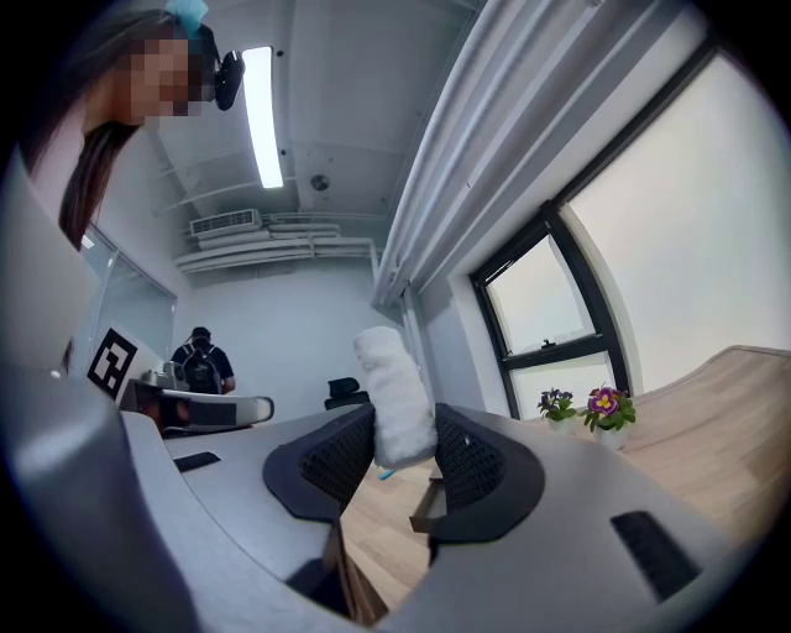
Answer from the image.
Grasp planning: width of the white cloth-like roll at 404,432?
3.1 cm
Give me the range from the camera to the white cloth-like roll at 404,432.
9.3 cm
